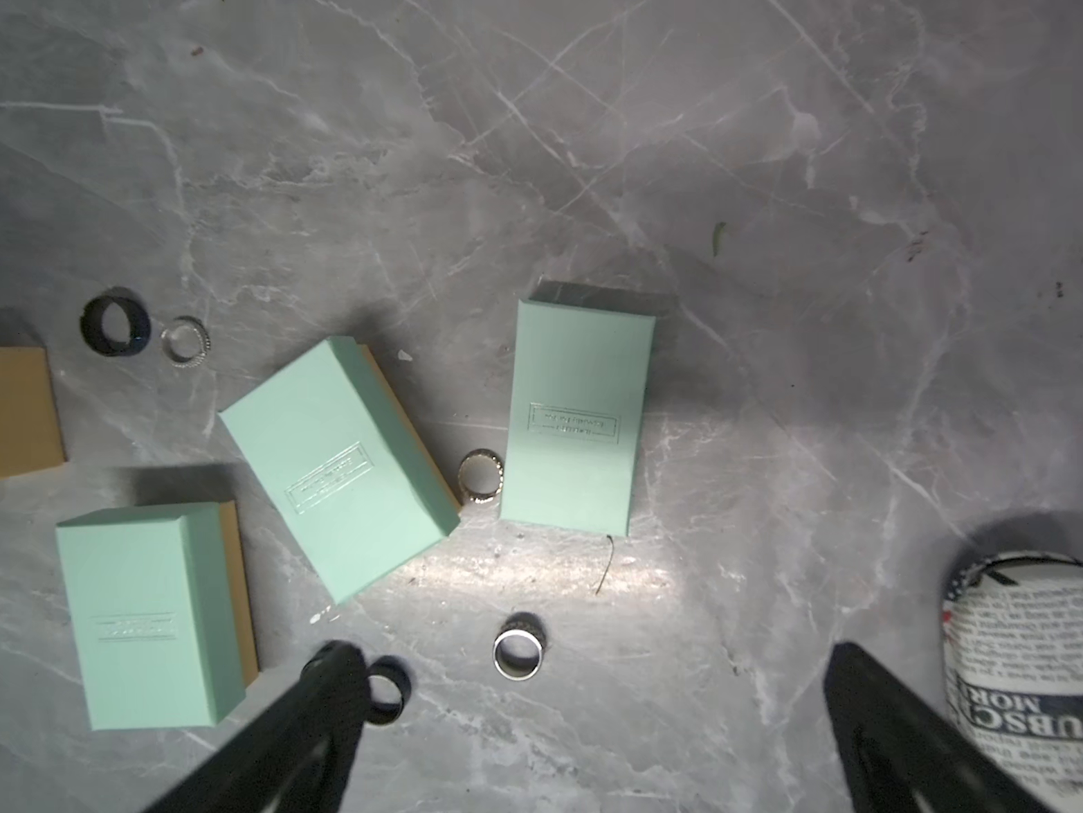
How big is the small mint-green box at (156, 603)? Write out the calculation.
Real size: about 8.2 cm
Edge pixels: (143, 507), (174, 726)
Apparent size = sqrt((174 - 143)^2 + (726 - 507)^2) = 221 px
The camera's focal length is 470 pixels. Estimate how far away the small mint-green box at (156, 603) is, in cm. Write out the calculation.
Distance from the camera = focal length * real size / apparent size = 470 * 8.2 / 221 = 17.4 cm
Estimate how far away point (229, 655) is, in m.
0.192
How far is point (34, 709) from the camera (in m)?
0.223
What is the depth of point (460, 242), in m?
0.188
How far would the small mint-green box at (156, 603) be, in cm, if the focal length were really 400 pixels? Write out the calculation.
Distance from the camera = focal length * real size / apparent size = 400 * 8.2 / 221 = 14.8 cm
